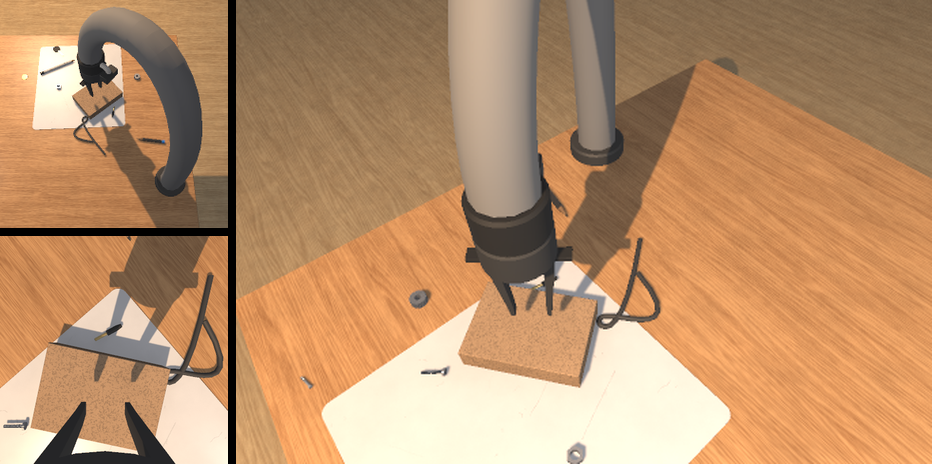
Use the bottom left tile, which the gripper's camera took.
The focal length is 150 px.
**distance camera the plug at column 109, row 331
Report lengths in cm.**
about 19.4 centimetres

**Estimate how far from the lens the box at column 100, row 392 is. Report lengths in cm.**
about 17.4 centimetres

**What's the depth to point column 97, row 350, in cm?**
about 20.2 centimetres

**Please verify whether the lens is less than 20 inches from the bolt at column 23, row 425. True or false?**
true

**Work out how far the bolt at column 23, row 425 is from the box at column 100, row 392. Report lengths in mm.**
about 114 millimetres

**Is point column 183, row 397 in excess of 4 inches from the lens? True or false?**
true

